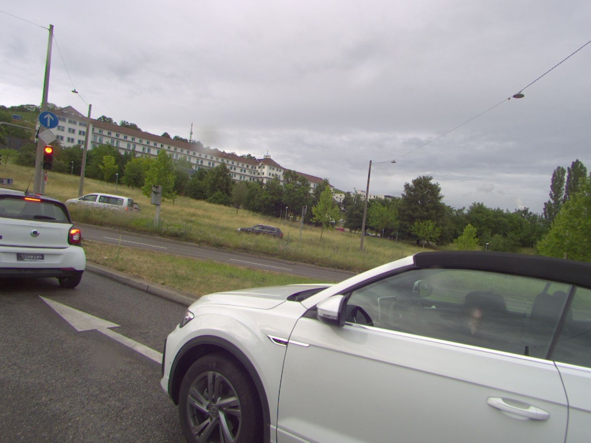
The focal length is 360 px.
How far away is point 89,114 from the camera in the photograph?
4237 centimetres

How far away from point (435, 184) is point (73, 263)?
79.4m

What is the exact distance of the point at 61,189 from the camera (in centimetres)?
5036

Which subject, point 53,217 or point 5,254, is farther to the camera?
point 53,217

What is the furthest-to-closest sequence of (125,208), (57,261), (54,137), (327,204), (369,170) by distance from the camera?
(327,204) > (369,170) > (125,208) > (54,137) > (57,261)

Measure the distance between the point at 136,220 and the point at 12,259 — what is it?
18.0 metres

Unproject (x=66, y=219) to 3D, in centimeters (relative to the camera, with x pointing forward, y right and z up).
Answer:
(626, -376, 2)

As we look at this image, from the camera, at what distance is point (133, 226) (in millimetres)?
21972

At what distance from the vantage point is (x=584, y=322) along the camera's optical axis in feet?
7.93

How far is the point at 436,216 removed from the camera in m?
73.5

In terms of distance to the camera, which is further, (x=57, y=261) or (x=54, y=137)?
(x=54, y=137)

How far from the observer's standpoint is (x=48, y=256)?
589 centimetres

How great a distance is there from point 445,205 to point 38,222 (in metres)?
78.2

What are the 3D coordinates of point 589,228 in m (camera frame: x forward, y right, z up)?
(25.13, 21.30, -0.47)

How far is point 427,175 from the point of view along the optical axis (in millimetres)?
76299

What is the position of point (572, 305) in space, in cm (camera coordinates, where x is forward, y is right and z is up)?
(150, 120, -35)

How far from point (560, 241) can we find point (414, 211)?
47.1 metres

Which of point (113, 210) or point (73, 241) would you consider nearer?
point (73, 241)

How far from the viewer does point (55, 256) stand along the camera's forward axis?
599cm

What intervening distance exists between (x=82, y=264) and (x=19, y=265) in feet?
2.86

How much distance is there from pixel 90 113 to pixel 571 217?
48.5 meters

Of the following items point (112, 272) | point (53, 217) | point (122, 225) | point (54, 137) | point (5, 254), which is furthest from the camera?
point (122, 225)

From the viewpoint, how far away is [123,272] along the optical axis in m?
8.14
